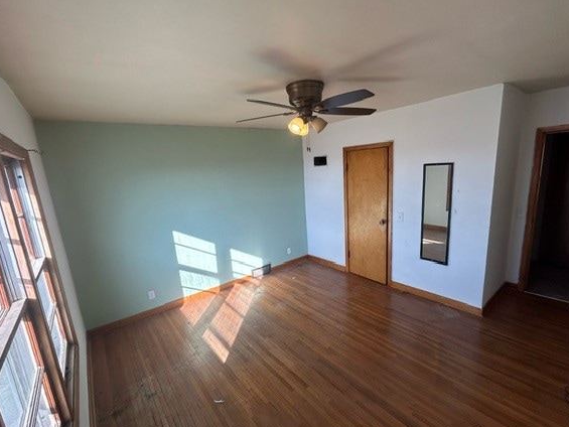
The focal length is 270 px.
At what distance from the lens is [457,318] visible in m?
3.00

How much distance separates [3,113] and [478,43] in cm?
282

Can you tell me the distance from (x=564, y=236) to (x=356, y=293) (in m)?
3.27

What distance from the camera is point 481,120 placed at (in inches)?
108

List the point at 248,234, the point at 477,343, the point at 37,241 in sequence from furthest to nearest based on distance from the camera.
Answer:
the point at 248,234 → the point at 477,343 → the point at 37,241

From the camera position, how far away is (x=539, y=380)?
2.13 m

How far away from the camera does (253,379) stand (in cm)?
234

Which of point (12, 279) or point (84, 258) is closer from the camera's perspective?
point (12, 279)

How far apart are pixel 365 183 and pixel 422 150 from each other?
35.4 inches

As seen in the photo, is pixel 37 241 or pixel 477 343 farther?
pixel 477 343

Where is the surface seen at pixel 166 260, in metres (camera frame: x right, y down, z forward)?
(-1.57, 0.63, 3.55)

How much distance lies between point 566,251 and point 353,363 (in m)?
3.99

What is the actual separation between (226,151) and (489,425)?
12.8 feet

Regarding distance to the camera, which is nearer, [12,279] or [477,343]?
[12,279]

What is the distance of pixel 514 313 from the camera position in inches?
119

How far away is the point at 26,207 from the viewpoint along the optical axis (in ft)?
6.31

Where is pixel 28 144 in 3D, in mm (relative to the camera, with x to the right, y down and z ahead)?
(-2076, -555, 2190)

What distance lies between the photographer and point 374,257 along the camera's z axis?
158 inches

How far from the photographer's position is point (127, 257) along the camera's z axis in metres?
3.27

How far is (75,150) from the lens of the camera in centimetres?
290

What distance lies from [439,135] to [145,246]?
12.3ft

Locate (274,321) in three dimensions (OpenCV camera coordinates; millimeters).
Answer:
(-123, 1305, 3183)

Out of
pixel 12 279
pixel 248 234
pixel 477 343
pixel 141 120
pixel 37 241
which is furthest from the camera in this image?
pixel 248 234
